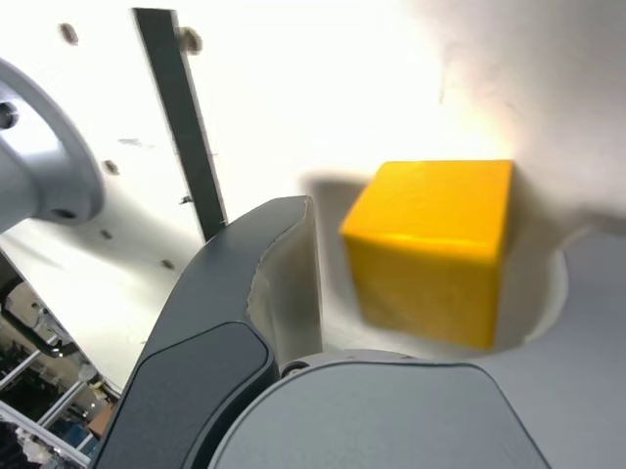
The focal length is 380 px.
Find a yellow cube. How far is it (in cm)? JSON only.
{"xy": [423, 232], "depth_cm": 9.6}
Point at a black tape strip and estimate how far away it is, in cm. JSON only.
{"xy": [157, 23], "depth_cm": 13.6}
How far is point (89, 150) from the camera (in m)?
0.203
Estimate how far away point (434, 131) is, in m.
0.117
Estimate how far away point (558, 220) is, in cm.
11.8
